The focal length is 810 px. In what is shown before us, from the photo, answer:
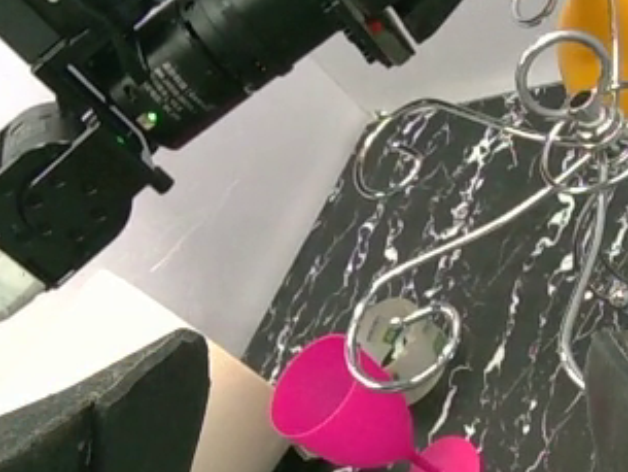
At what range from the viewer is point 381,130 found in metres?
1.106

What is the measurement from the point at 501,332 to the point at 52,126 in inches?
17.93

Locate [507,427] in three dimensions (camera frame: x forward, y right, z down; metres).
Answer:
(0.648, 0.159, 0.158)

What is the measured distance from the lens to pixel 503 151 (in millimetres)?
888

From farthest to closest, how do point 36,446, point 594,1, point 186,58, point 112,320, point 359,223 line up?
1. point 359,223
2. point 112,320
3. point 186,58
4. point 594,1
5. point 36,446

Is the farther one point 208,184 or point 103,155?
point 208,184

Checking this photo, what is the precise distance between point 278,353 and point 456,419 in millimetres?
299

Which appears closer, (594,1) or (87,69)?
(594,1)

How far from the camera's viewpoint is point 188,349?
14.0 cm

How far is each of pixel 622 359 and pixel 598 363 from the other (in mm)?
14

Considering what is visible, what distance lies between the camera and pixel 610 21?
35.2cm

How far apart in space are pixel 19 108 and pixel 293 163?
34.8cm

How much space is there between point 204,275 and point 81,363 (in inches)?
13.09

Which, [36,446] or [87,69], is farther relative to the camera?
[87,69]

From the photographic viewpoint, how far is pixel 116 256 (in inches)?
37.13

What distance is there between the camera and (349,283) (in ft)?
3.075

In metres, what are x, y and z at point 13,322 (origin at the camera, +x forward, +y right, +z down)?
(0.870, -0.300, 0.088)

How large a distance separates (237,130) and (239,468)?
475mm

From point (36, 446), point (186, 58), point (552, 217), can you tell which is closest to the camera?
point (36, 446)

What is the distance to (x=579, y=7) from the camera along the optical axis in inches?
14.09

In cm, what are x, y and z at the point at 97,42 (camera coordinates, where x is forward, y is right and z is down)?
(37.4, -9.3, -8.5)

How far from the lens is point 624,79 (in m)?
0.365

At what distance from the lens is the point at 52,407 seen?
0.349ft
